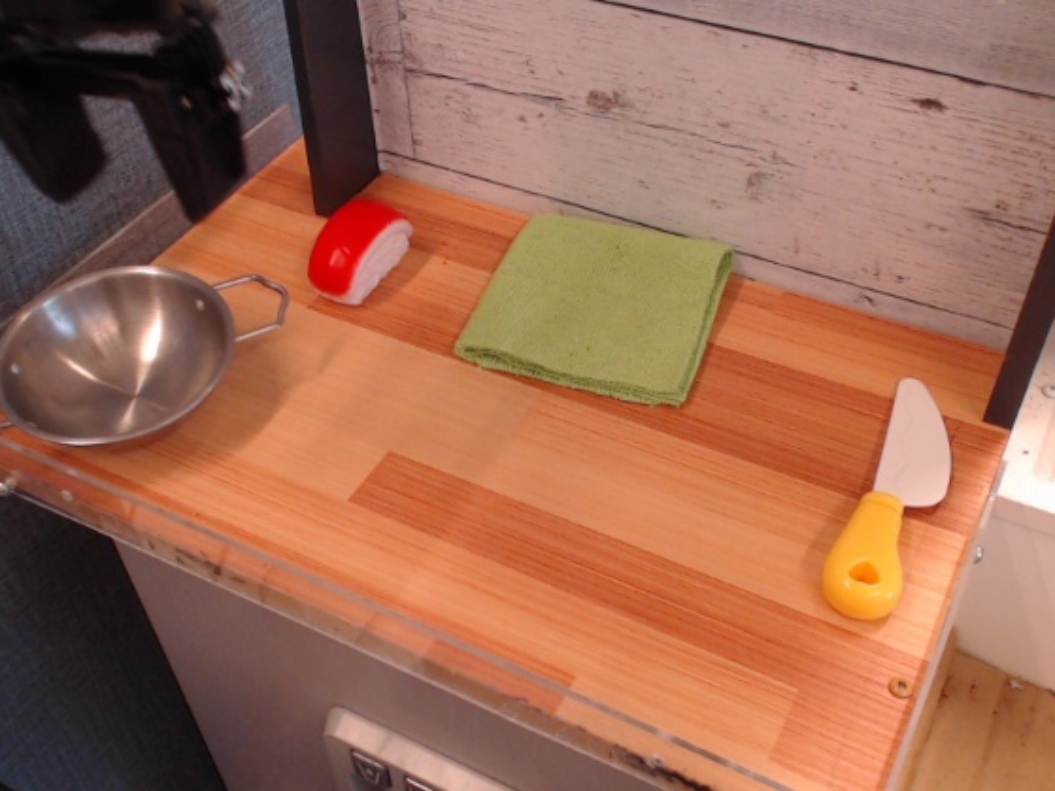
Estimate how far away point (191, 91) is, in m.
0.326
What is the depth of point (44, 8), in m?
0.317
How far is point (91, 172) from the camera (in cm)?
38.4
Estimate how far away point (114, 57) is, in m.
0.340
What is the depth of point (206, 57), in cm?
31.9
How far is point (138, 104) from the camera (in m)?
0.325
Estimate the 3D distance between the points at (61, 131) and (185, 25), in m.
0.086
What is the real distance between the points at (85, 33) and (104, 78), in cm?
2.0
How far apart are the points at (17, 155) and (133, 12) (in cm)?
7.7
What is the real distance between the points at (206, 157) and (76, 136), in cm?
5.8
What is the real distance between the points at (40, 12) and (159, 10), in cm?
3.4
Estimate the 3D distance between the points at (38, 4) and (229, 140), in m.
0.064
